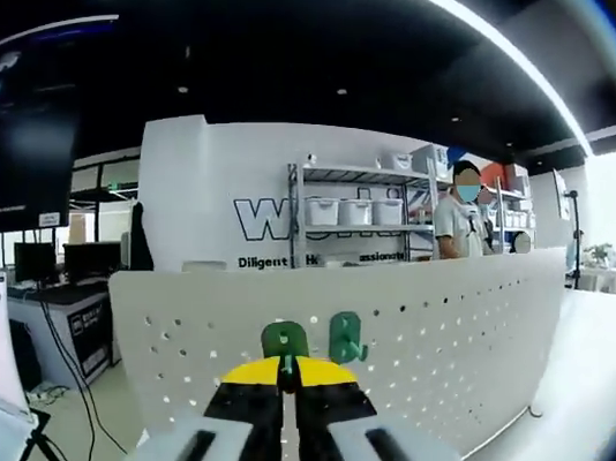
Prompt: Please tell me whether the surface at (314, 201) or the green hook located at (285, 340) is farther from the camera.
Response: the surface at (314, 201)

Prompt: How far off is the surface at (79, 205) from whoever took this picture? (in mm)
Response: approx. 2562 mm

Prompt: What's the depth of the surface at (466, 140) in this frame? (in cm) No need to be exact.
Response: approx. 307 cm

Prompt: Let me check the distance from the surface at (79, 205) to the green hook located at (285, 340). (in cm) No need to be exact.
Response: approx. 437 cm

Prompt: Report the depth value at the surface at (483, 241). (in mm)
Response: approx. 1500 mm

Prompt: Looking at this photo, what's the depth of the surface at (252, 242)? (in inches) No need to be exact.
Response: approx. 104 in

